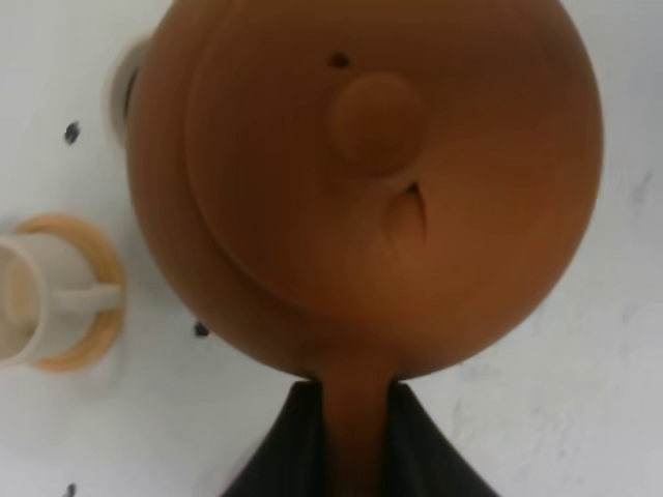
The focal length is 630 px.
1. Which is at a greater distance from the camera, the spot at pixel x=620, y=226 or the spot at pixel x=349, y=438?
The spot at pixel x=620, y=226.
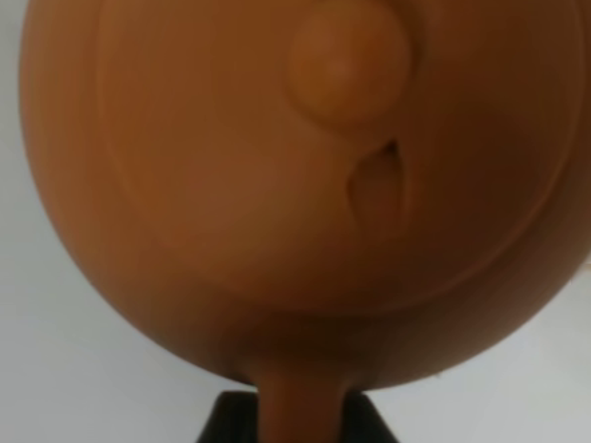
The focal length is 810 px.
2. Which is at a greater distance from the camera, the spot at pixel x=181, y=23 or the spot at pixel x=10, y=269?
The spot at pixel x=10, y=269.
